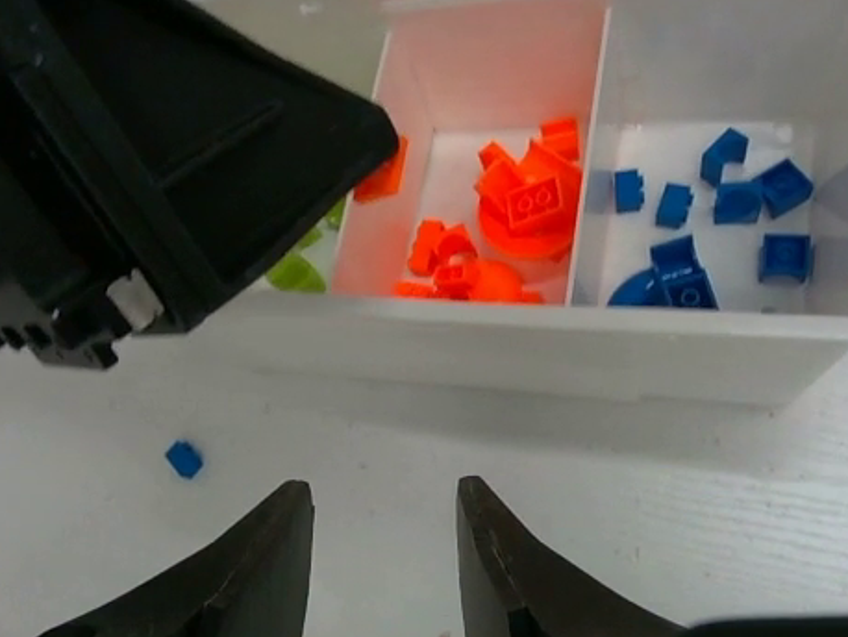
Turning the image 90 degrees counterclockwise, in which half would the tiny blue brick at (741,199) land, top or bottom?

top

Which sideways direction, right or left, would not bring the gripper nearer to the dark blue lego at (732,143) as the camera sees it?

left

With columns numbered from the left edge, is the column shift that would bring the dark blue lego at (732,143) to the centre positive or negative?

negative

